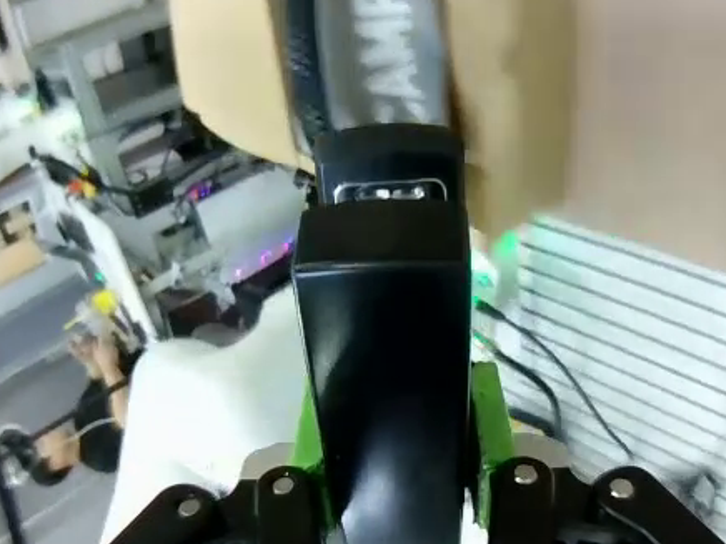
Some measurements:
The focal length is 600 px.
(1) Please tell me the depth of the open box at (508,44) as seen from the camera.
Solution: about 27.8 centimetres
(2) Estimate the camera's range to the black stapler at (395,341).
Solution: about 9.9 centimetres
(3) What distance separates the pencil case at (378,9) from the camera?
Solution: about 36.7 centimetres
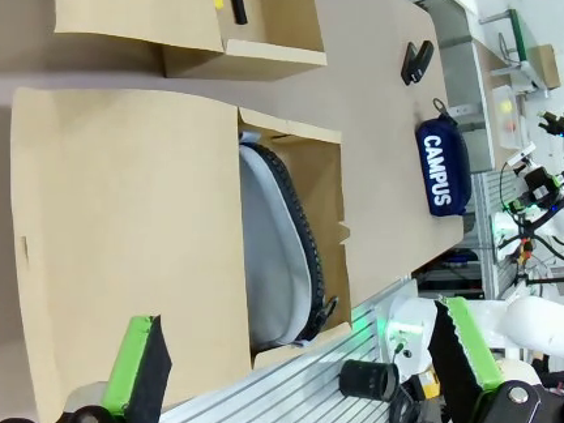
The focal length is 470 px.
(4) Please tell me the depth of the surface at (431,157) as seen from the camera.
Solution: about 97.2 centimetres
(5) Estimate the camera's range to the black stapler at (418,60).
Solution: about 95.5 centimetres
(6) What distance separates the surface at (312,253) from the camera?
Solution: about 45.9 centimetres
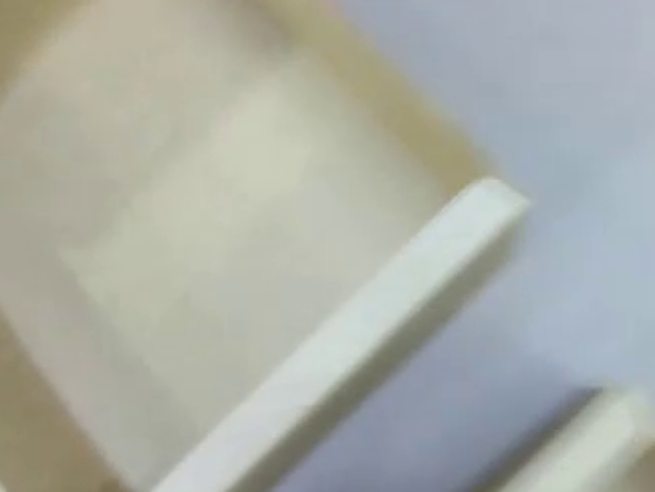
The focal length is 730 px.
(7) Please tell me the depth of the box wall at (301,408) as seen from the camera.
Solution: about 20.2 centimetres
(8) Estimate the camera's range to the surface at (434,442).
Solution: about 28.5 centimetres
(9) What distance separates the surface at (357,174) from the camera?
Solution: about 30.8 centimetres
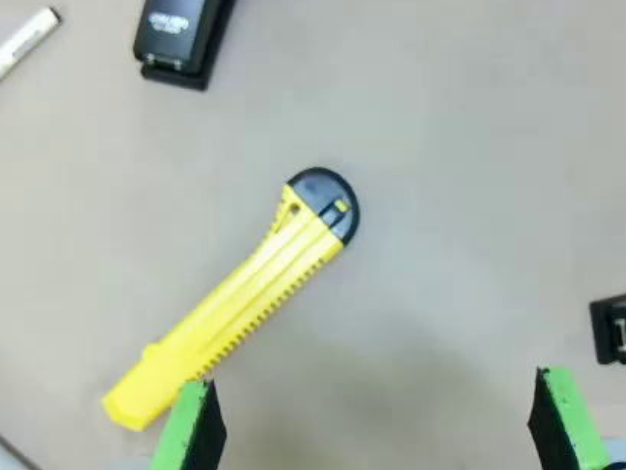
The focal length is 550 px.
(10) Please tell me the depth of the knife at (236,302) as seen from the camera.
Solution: about 23.3 centimetres
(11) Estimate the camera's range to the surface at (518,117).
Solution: about 26.3 centimetres
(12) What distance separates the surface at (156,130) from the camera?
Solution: about 25.1 centimetres
